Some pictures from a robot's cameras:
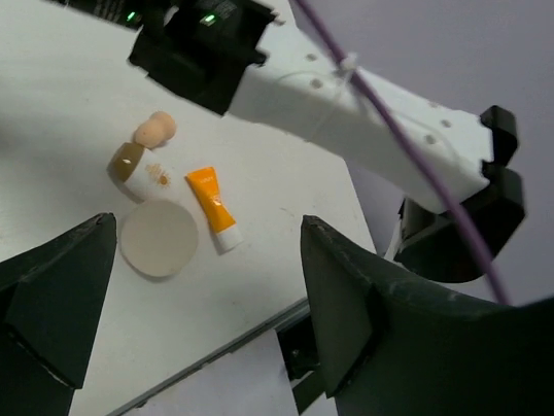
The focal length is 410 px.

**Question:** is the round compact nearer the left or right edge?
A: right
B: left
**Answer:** B

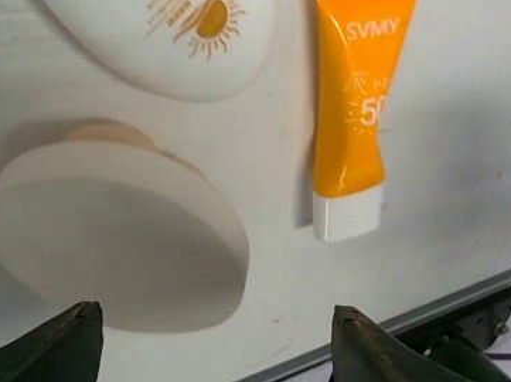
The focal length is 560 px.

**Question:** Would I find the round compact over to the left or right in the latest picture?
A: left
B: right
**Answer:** A

